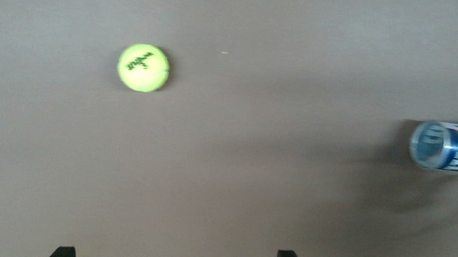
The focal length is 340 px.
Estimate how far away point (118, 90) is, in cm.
53.7
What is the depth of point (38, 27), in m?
0.513
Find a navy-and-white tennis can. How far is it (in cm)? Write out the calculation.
Pixel: (444, 146)
Edge pixels: (441, 169), (446, 122)
Size in pixels = sqrt((446 - 441)^2 + (169 - 122)^2) = 47 px
Actual size: about 7.1 cm
Distance from the camera = focal length * actual size / size in pixels = 340 * 7.1 / 47 = 51.4 cm
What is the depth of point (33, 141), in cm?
55.8
